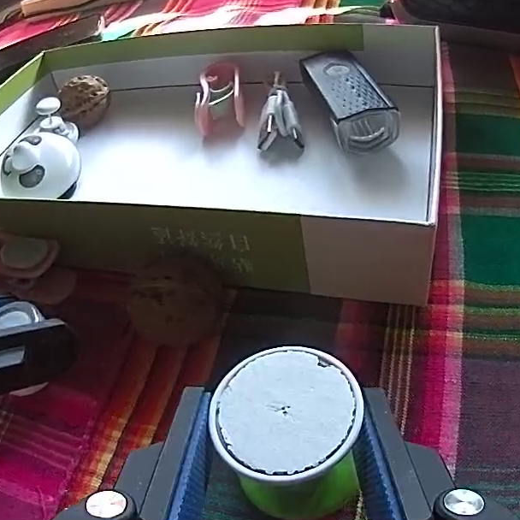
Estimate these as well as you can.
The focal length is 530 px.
Q1. First claim: the pink clip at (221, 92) is not nearer the camera than the green spool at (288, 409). Second claim: the green spool is not nearer the camera than the pink clip. Which is mistaken, the second claim or the first claim?
A1. the second claim

Q2. If the green spool is ranked as more distant from the camera than the pink clip, is that ranking wrong or correct?
A2. wrong

Q3. Turn the image a quarter turn anticlockwise: which of the green spool or the pink clip is then nearer the left-hand edge?
A3. the pink clip

